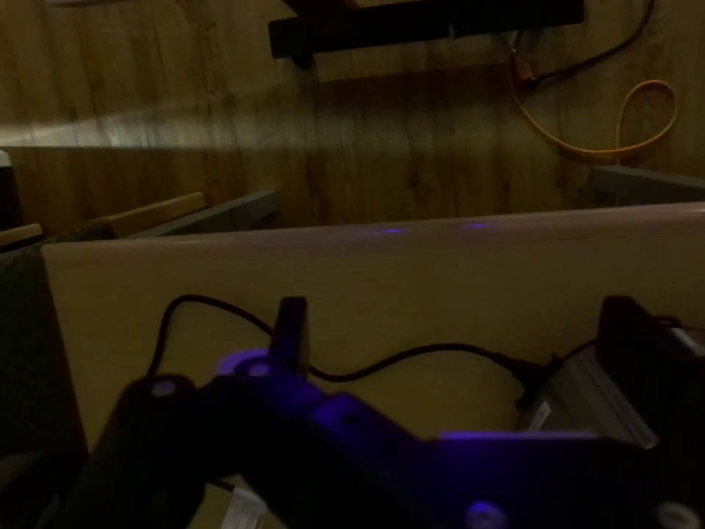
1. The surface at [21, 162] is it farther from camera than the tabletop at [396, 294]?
yes
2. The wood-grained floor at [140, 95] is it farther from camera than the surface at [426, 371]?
yes
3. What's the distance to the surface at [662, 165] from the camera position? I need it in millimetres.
About 1245 mm from the camera.
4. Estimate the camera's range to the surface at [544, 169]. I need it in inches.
Depth: 50.6 in.
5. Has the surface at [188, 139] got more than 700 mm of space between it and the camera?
yes
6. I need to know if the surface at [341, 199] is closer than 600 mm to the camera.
no
